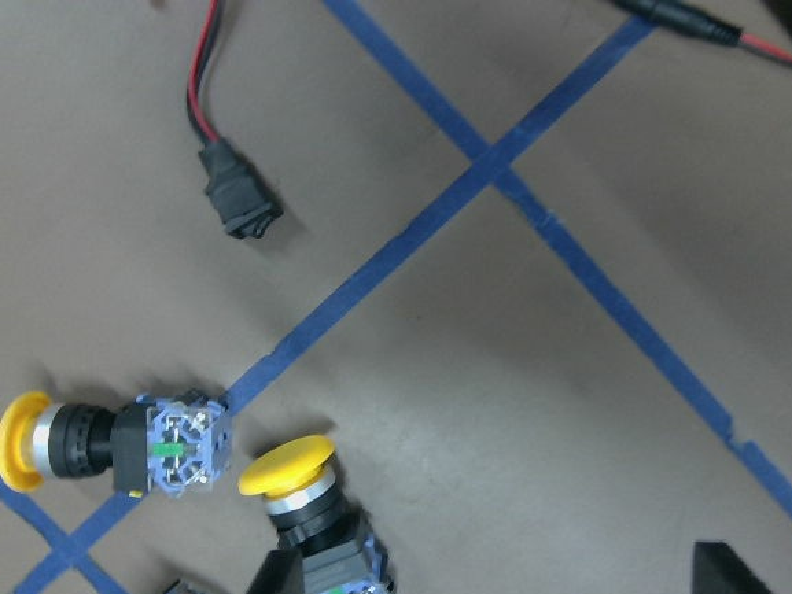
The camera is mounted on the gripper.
Aligning the TCP with the yellow button @ (288, 467) requires a shift to the left.
The fingertips would draw even with the yellow button @ (288, 467) after a forward move of 0.075 meters.
